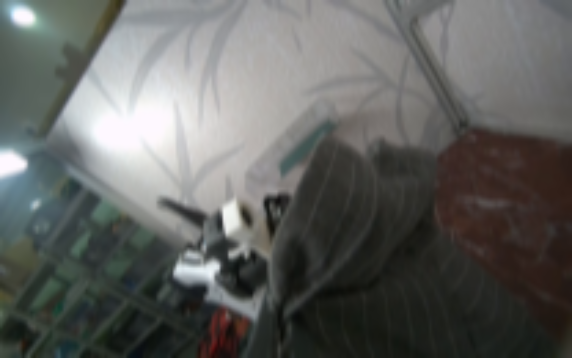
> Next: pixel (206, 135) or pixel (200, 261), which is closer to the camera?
pixel (200, 261)
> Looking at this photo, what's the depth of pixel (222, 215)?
188 millimetres
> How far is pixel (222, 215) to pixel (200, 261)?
302 millimetres
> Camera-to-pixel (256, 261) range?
280 millimetres
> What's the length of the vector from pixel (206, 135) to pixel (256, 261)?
514 millimetres
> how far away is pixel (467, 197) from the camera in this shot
516 millimetres
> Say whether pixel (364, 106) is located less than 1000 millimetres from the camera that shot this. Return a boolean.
true
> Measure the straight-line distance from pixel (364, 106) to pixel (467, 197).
372 millimetres
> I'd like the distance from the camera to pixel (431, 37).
571 millimetres
